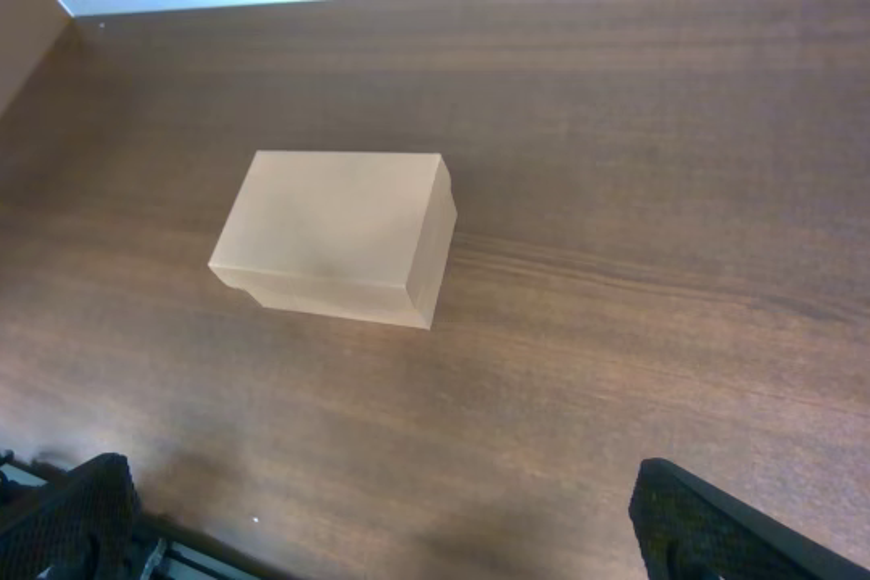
Give the horizontal offset in the image from the fingertips to the box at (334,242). -> 47 mm to the left
how far do the fingers have to go forward to get to the box -> 357 mm
